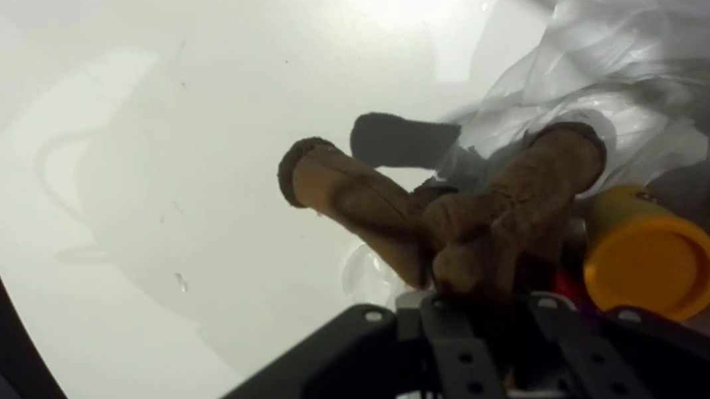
Quick one: depth of the surface at x=43, y=395? A rough figure will do. Say it as you would aloud.

one thousand eight hundred ninety millimetres

Quick one: depth of the surface at x=683, y=310? A rough figure will do. Say it as you would aloud.

one hundred ninety-two millimetres

Quick one: depth of the surface at x=148, y=245? A rough figure will do. Say it as you would aloud.

three hundred forty-nine millimetres

Quick one: depth of the surface at x=151, y=169? A rough figure will do. Say it as you would aloud.

three hundred nineteen millimetres

Quick one: depth of the surface at x=117, y=337? A rough figure will do. Say it as you would aloud.

four hundred five millimetres

